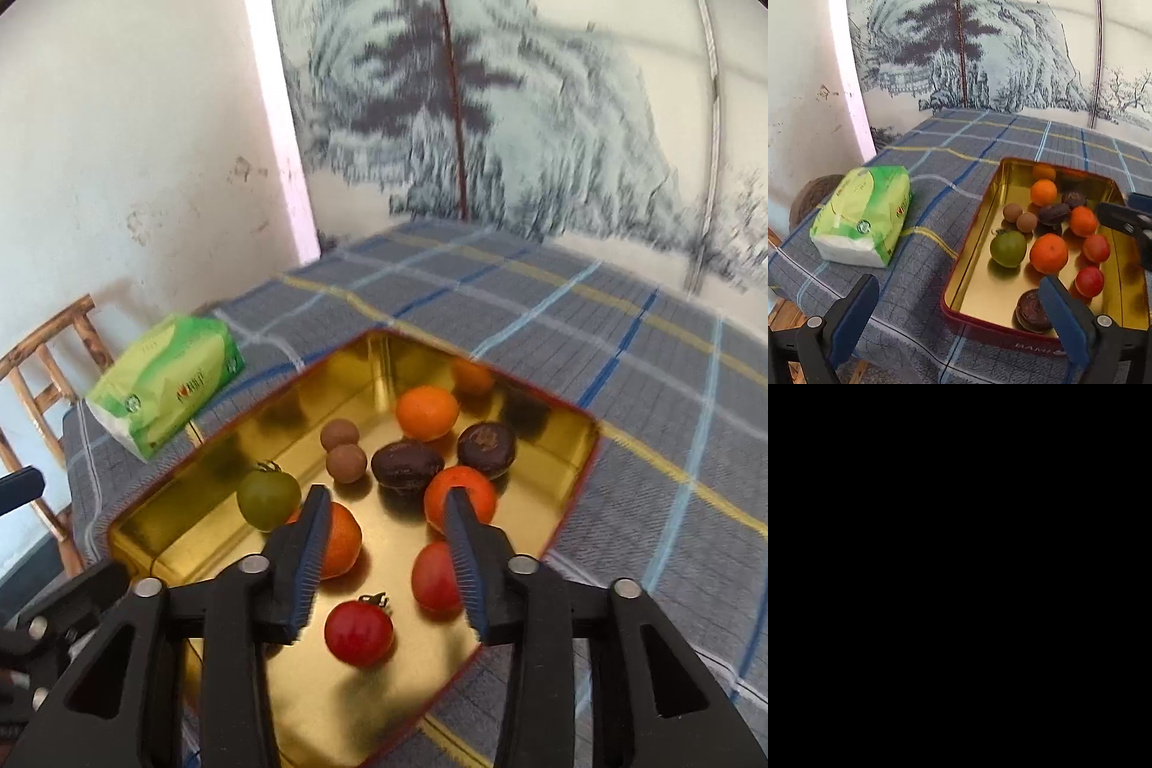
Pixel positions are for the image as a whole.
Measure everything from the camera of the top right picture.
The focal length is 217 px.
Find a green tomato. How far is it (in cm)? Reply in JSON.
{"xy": [1008, 248], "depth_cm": 20.5}
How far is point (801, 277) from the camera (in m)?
0.216
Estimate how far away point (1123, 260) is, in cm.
19.1
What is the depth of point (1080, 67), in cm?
53.1
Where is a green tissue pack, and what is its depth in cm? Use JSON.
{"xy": [862, 215], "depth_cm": 22.1}
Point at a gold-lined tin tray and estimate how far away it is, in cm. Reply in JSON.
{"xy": [978, 269], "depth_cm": 22.1}
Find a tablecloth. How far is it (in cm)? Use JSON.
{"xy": [925, 175], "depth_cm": 34.3}
